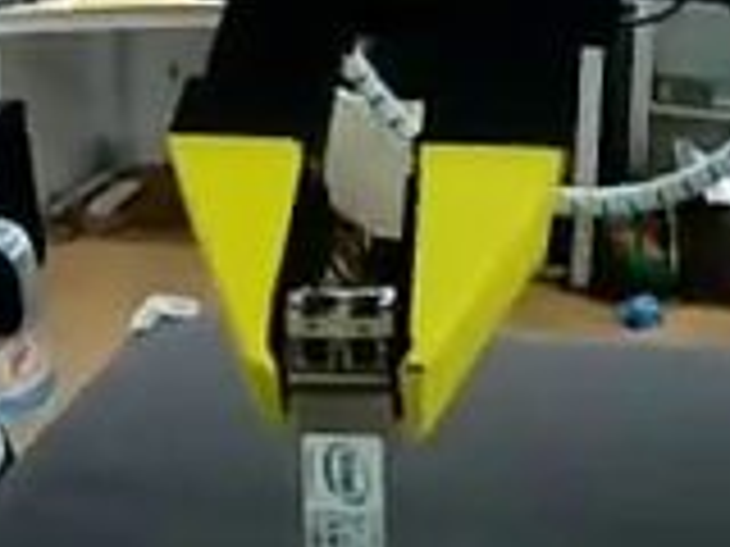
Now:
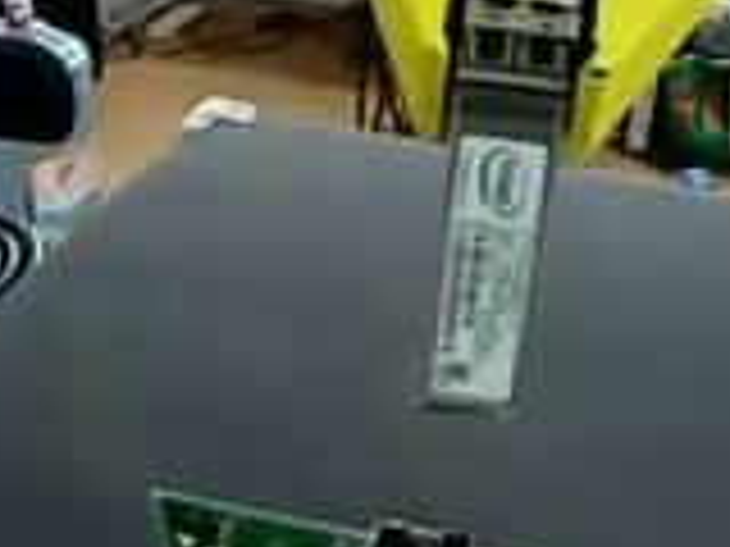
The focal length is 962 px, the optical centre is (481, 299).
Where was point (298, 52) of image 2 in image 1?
hidden
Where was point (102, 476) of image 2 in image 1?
out of view
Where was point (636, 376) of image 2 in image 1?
[594, 539]
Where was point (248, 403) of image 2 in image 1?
out of view
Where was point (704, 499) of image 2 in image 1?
out of view
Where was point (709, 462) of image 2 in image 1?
out of view
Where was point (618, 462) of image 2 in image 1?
out of view
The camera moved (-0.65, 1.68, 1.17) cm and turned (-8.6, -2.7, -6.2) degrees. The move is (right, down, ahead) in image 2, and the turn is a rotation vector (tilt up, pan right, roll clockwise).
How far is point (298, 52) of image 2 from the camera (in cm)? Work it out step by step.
In image 1: hidden, so can't triangulate
Depth by eye ~ 289.9 cm
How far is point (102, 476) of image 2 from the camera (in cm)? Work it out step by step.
In image 1: out of view, so can't triangulate
Depth by eye ~ 35.0 cm
